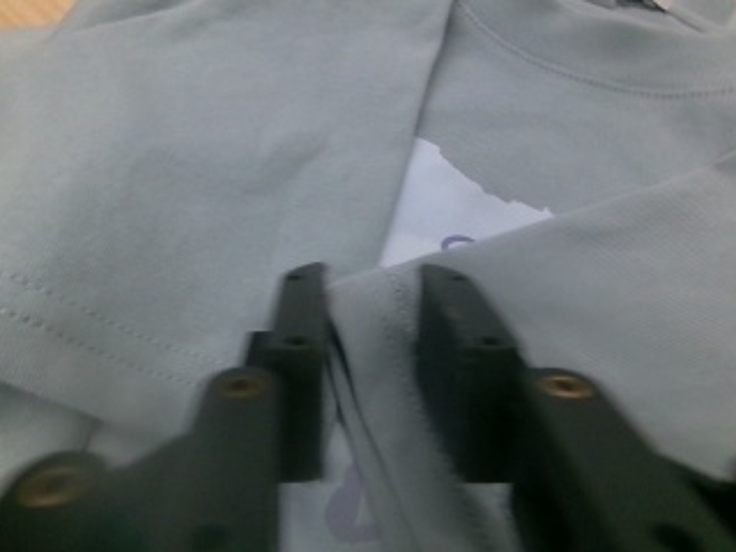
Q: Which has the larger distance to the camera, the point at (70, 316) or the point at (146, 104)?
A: The point at (146, 104)
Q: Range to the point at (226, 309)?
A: Roughly 9.4 centimetres
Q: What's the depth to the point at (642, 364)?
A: Roughly 10.1 centimetres
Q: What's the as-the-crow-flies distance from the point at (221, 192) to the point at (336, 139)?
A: Roughly 3.3 centimetres
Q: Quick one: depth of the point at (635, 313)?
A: Roughly 10.5 centimetres
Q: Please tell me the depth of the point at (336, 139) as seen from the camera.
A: Roughly 12.3 centimetres
